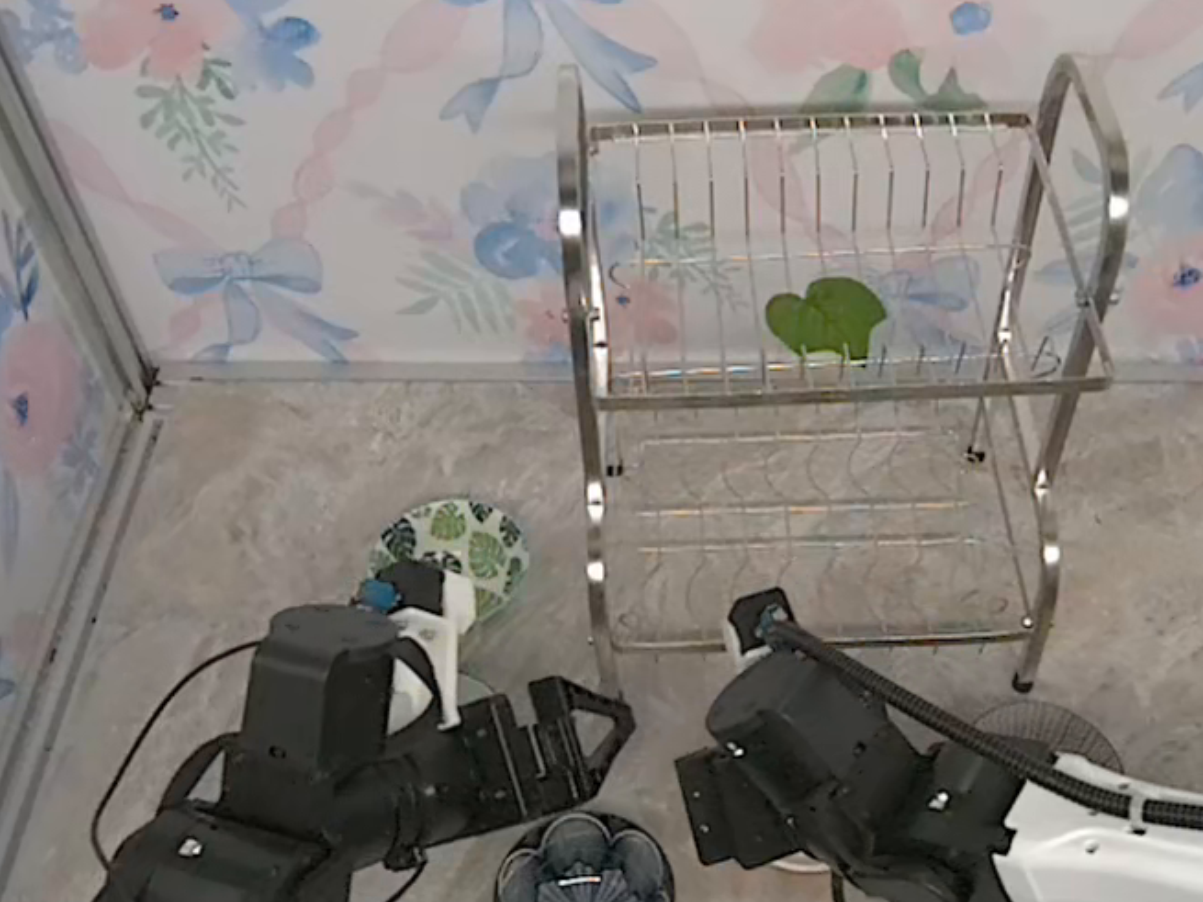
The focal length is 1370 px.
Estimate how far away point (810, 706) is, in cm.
64.3
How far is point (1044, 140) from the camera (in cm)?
91.8
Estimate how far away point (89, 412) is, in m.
1.212
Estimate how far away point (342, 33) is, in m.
1.019
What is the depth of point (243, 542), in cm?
111.5
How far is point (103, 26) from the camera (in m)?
1.008
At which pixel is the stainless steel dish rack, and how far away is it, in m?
(818, 349), 0.857 m
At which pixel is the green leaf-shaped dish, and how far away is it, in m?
(832, 316), 0.881 m
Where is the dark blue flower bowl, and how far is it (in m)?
(583, 895), 0.908 m
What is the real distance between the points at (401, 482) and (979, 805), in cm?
69.0
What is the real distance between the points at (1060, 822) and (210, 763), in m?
0.369
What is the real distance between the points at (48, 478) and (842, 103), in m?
0.719
